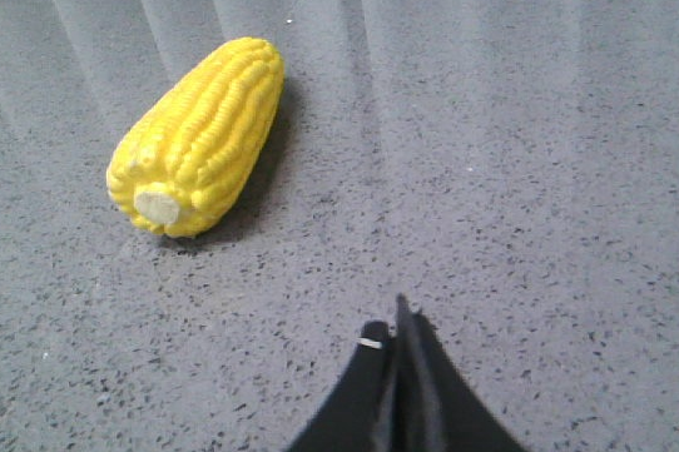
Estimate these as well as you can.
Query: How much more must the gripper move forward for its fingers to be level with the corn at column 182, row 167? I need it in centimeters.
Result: Around 12.6 cm to go.
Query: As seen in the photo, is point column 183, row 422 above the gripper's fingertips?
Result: No.
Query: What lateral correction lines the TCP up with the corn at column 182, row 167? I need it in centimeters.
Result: About 8.2 cm to the left, I think.
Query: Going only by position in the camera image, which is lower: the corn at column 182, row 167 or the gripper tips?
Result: In the camera image, the gripper tips appear lower than the corn at column 182, row 167.
